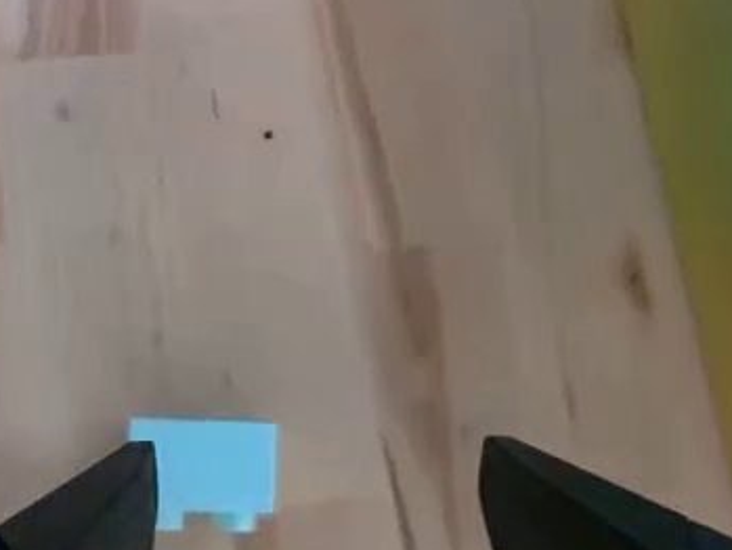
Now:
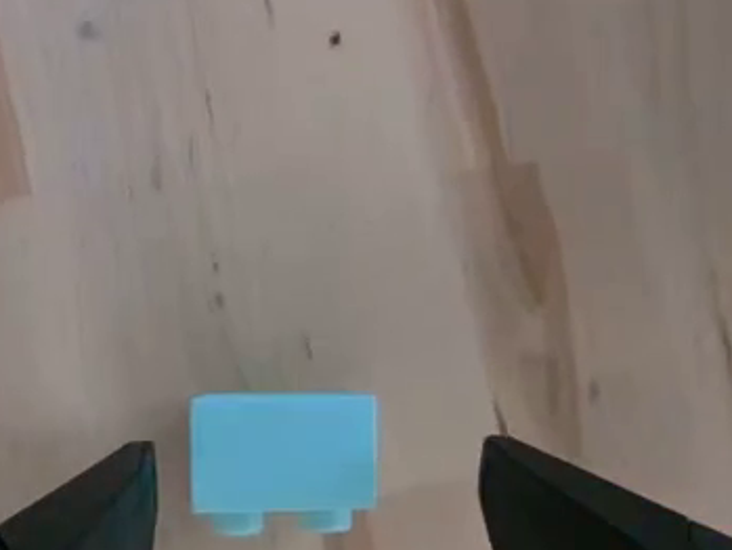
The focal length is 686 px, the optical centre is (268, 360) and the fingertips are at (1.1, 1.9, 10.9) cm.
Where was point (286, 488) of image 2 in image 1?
[205, 491]
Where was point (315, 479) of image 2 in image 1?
[229, 486]
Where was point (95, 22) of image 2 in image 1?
[70, 105]
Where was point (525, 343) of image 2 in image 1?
[410, 388]
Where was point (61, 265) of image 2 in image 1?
[27, 303]
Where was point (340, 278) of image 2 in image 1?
[259, 326]
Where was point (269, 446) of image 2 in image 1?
[192, 456]
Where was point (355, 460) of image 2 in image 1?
[260, 472]
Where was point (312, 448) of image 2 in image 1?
[226, 460]
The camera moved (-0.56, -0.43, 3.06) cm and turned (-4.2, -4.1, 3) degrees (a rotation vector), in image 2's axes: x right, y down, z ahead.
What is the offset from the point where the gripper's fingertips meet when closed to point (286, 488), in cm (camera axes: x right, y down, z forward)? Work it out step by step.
In image 1: (205, 491)
Lens distortion: small
Without the rotation = (205, 491) rotated by (4.2, 4.1, -3) degrees = (260, 441)
Shift in y = 441 - 488 = -47 px
Pixels from centre = 441 - 360 = 81 px
Depth = (focal length * move down - pixels from centre * move ahead) / shift = (686 * (-0.43) - 81 * 3.06) / (-47) = (-294.98 - 247.86) / (-47) = -542.84 / (-47) = 11.5 cm
Right of the camera = (x - centre x) * depth / focal length = (286 - 268) * 11.5 / 686 = 0.3 cm
Down from the camera = (y - centre y) * depth / focal length = (488 - 360) * 11.5 / 686 = 2.1 cm
From the fingertips = (right, down, depth) - fingertips = (0.3, 2.1, 11.5) - (1.1, 1.9, 10.9) = (-0.8, 0.2, 0.6) cm
Would closing now pinch that exact spot? maybe
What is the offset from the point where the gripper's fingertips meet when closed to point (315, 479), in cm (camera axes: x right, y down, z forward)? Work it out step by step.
In image 1: (229, 486)
Lens distortion: small
Without the rotation = (229, 486) rotated by (4.2, 4.1, -3) degrees = (284, 435)
Shift in y = 435 - 479 = -44 px
Pixels from centre = 435 - 360 = 75 px
Depth = (focal length * move down - pixels from centre * move ahead) / shift = (686 * (-0.43) - 75 * 3.06) / (-44) = (-294.98 - 229.5) / (-44) = -524.48 / (-44) = 11.9 cm
Right of the camera = (x - centre x) * depth / focal length = (315 - 268) * 11.9 / 686 = 0.8 cm
Down from the camera = (y - centre y) * depth / focal length = (479 - 360) * 11.9 / 686 = 2.1 cm
From the fingertips = (right, down, depth) - fingertips = (0.8, 2.1, 11.9) - (1.1, 1.9, 10.9) = (-0.3, 0.2, 1.0) cm
Would closing now pinch that exact spot? maybe
